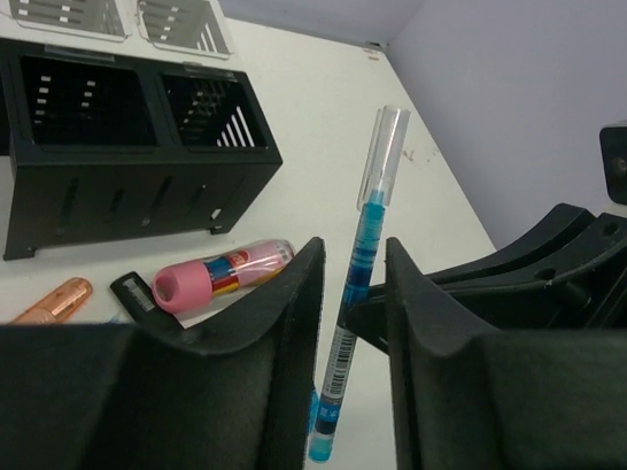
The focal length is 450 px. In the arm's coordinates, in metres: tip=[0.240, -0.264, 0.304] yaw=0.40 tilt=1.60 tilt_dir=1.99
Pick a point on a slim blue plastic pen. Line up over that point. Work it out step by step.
Slim blue plastic pen: pixel (392, 122)
Going straight down, the gripper lands at: (134, 462)
Offset right in the image ≈ 0.002 m
Offset up in the image ≈ 0.056 m
Image right, in the arm's axes = (cos(yaw), sin(yaw)) = (cos(0.40), sin(0.40)) = (0.921, 0.389)
Image up, in the arm's axes = (-sin(yaw), cos(yaw)) = (-0.389, 0.921)
Move = offset right × image right + offset up × image up = 0.002 × (0.921, 0.389) + 0.056 × (-0.389, 0.921) = (-0.020, 0.052) m
New position = tip + move = (0.240, -0.264) + (-0.020, 0.052) = (0.220, -0.212) m
Distance to move = √((-0.020)² + 0.052²) = 0.056 m
Lined up before the move (within 0.02 m)? 0.056 ≥ 0.02, so no
